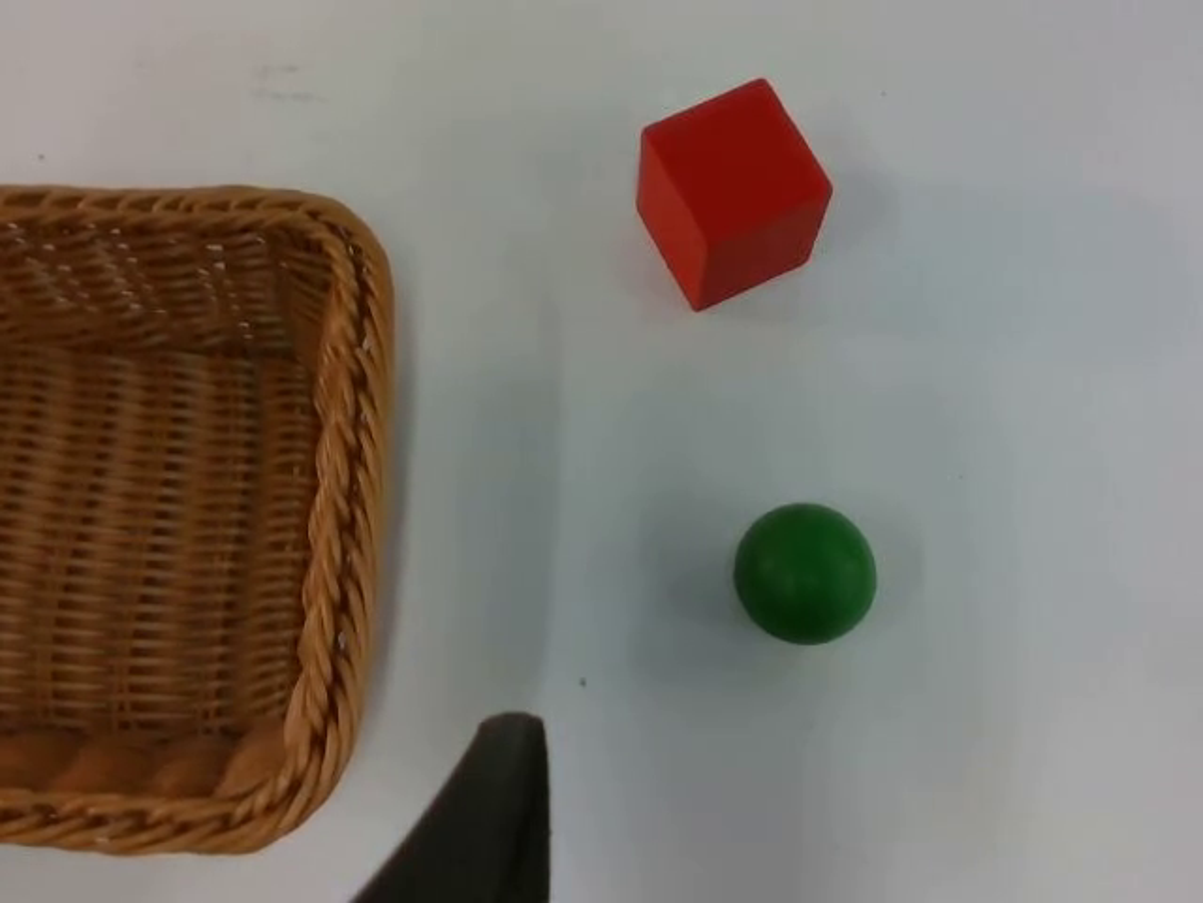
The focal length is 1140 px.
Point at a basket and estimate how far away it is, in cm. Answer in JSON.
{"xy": [198, 337], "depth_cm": 39.3}
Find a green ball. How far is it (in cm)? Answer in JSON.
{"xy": [803, 559], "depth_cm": 34.5}
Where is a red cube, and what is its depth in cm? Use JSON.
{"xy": [734, 183], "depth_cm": 38.0}
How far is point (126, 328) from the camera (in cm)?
38.9
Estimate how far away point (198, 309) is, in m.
0.383
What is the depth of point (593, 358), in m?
0.411
